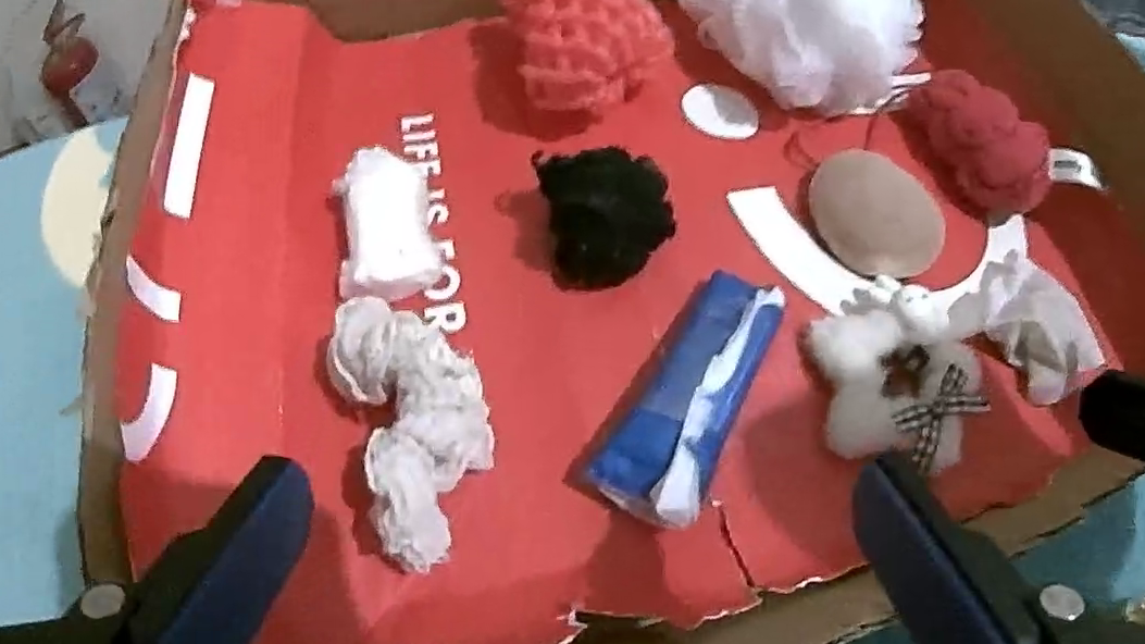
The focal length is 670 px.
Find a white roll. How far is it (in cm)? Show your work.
Pixel: (386, 225)
Edges: (345, 226), (427, 220)
Size in the image = sqrt((427 - 345)^2 + (226 - 220)^2) = 82 px
Actual size: about 2.6 cm
Distance from the camera = focal length * actual size / size in the image = 670 * 2.6 / 82 = 21.2 cm
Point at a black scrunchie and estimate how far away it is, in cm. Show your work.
Pixel: (607, 217)
Edges: (596, 148), (620, 285)
Size in the image = sqrt((620 - 596)^2 + (285 - 148)^2) = 139 px
Actual size: about 4.2 cm
Distance from the camera = focal length * actual size / size in the image = 670 * 4.2 / 139 = 20.2 cm
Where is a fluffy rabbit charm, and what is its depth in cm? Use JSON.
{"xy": [895, 383], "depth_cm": 18.2}
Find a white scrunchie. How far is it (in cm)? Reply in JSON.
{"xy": [411, 416], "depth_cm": 15.0}
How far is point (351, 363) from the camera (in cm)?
16.0
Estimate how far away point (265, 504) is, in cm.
8.9
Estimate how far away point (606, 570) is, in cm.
16.0
